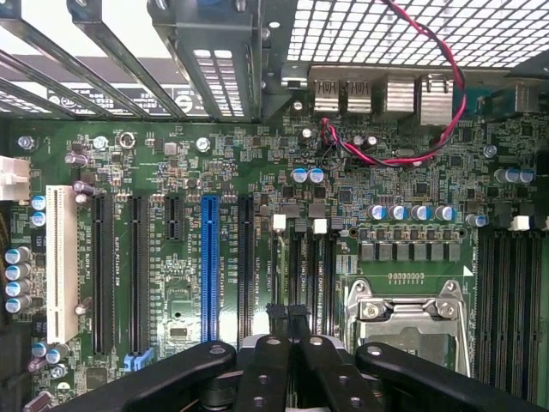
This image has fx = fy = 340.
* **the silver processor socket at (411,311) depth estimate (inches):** 7.8
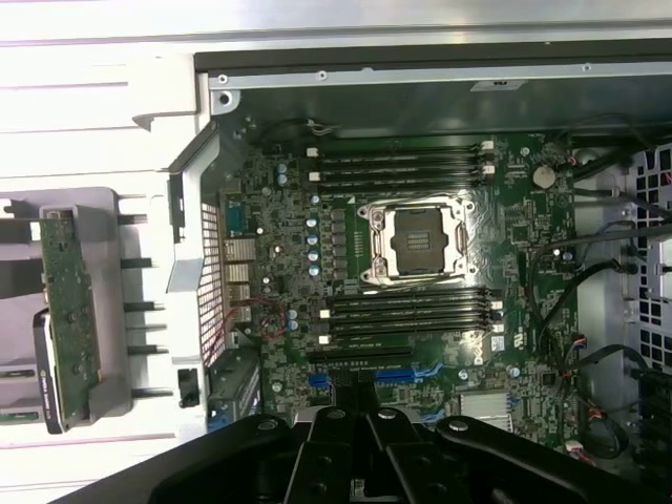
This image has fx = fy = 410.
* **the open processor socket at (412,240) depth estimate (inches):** 14.1
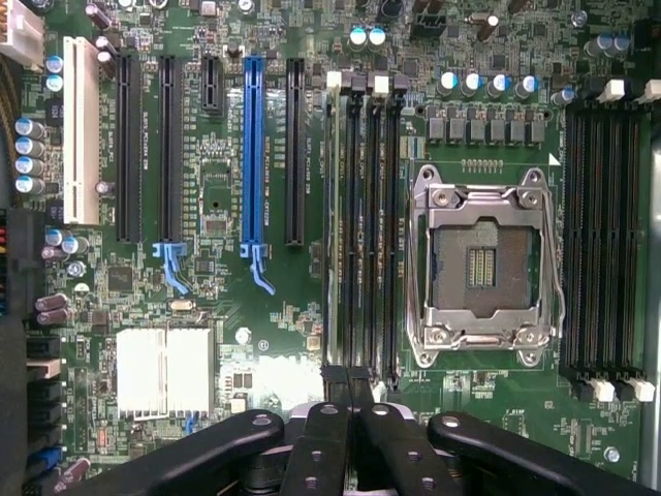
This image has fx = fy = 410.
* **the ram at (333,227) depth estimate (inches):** 8.1
